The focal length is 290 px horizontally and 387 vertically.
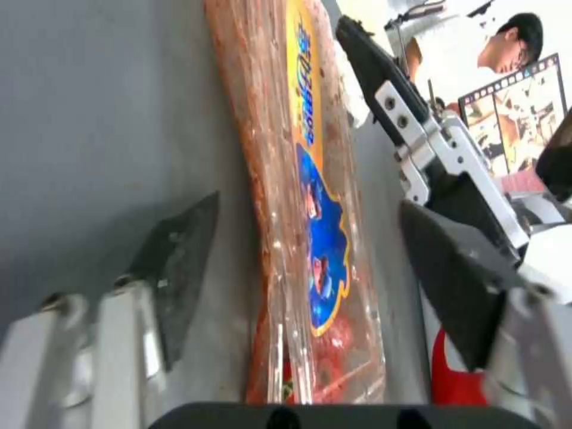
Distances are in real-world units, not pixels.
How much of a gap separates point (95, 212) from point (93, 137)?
21 millimetres

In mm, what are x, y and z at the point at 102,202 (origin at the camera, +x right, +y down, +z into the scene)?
(-63, -3, 99)

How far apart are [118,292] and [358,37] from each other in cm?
14.9

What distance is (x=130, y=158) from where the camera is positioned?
0.110m

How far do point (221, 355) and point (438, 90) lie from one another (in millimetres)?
2151

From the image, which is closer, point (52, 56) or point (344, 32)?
point (52, 56)

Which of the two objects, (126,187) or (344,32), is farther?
(344,32)

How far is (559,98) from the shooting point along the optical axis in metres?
1.178

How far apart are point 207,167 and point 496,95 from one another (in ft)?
4.843

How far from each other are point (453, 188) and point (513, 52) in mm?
2084

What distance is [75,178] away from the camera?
9.4 centimetres

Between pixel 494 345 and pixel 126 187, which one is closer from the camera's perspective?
pixel 494 345

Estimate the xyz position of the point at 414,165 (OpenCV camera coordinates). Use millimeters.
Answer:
(71, -21, 158)

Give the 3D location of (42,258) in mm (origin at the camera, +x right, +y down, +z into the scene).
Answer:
(-71, 9, 83)

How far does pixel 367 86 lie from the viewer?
163 millimetres

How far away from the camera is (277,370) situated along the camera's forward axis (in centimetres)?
11.8

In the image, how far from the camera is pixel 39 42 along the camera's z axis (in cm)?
9.4

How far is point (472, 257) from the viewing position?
0.093 metres

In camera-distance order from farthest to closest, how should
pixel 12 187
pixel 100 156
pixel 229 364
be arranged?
pixel 229 364 > pixel 100 156 > pixel 12 187

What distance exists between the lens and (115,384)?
0.064 m

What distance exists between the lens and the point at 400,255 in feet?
1.173

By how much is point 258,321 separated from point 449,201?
0.111 meters

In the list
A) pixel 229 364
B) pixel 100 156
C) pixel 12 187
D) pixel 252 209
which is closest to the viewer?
pixel 12 187
